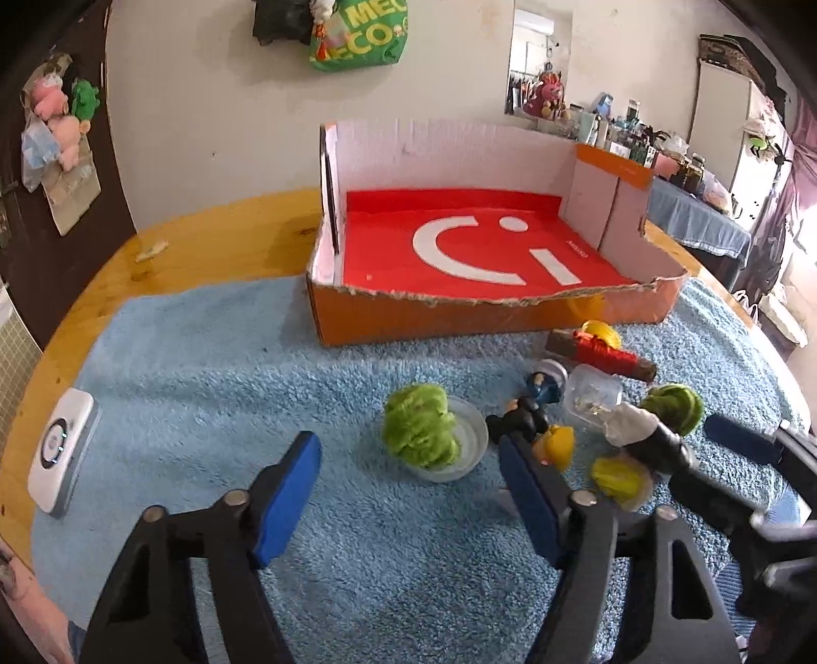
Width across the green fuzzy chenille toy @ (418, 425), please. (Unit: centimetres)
2.8 cm
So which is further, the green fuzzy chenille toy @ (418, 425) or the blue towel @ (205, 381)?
the blue towel
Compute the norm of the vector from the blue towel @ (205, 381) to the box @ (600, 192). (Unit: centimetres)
39.1 cm
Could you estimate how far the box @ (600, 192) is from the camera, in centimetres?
25.9 cm
